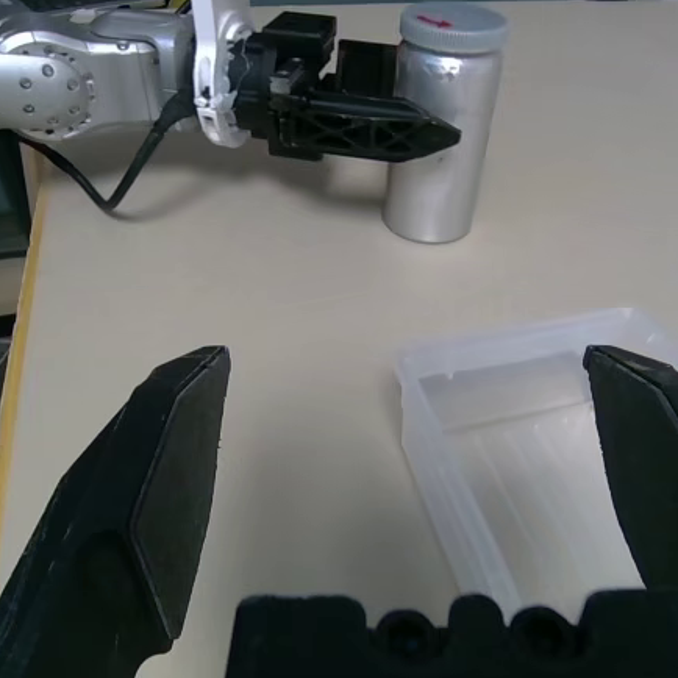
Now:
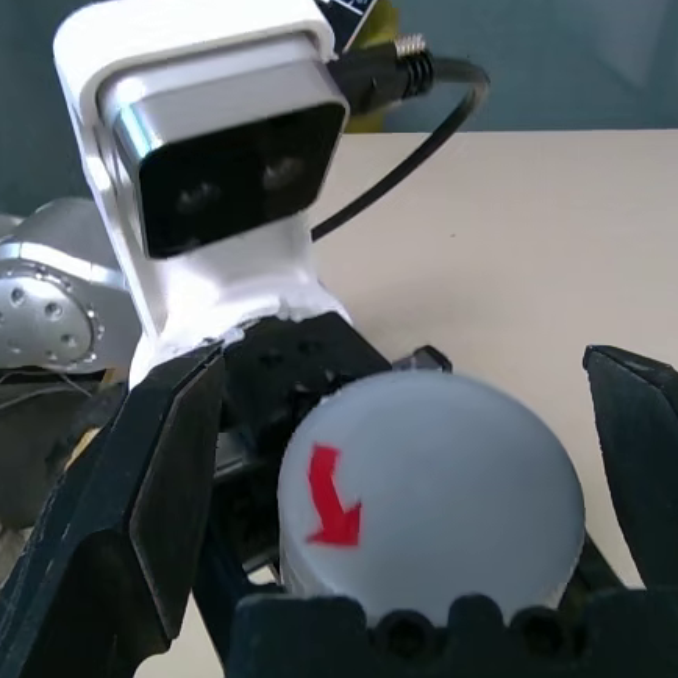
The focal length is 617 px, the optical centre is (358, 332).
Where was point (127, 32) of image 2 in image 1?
out of view
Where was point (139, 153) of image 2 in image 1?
out of view
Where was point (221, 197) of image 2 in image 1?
out of view
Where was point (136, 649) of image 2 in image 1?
on the gripper
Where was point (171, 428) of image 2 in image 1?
on the gripper
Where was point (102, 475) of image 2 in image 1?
on the gripper
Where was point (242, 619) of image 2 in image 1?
on the gripper
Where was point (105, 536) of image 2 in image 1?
on the gripper
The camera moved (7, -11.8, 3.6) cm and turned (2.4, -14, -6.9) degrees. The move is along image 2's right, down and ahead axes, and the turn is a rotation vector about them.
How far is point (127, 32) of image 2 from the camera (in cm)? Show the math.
In image 1: out of view, so can't triangulate
Estimated depth ≈ 11.8 cm
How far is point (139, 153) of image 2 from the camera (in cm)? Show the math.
In image 1: out of view, so can't triangulate
Estimated depth ≈ 11.4 cm
